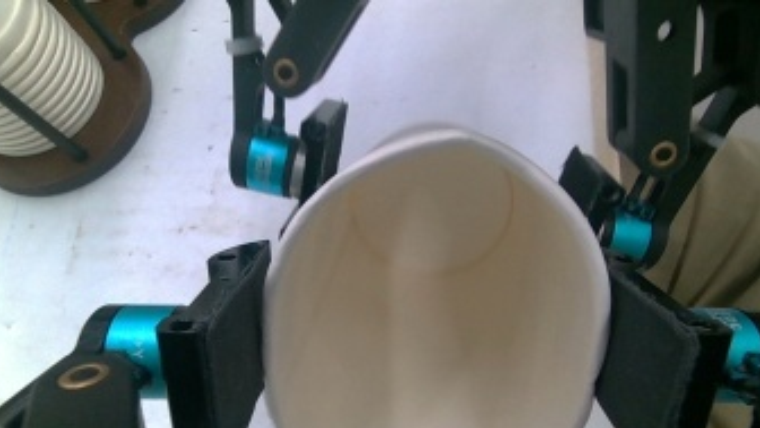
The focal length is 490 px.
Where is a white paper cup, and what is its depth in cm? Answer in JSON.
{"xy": [437, 284], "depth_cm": 15.6}
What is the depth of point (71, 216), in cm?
25.8
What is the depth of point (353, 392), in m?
0.114
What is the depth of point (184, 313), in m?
0.076
